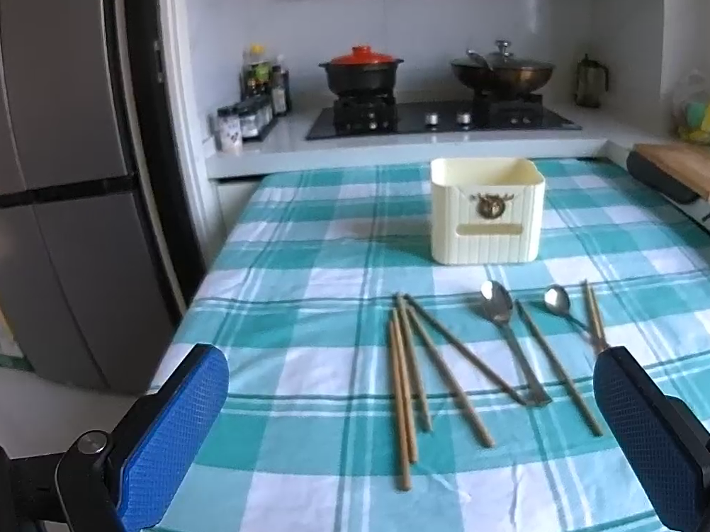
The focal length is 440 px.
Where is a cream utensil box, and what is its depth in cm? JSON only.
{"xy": [484, 201], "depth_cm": 59.4}
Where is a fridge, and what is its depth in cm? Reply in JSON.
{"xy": [91, 230], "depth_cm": 97.2}
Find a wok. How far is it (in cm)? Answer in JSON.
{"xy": [504, 76], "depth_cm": 114.8}
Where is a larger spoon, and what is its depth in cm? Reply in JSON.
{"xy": [496, 297], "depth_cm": 53.4}
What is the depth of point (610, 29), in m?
1.300
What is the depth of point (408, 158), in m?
1.038
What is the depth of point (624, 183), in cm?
92.0
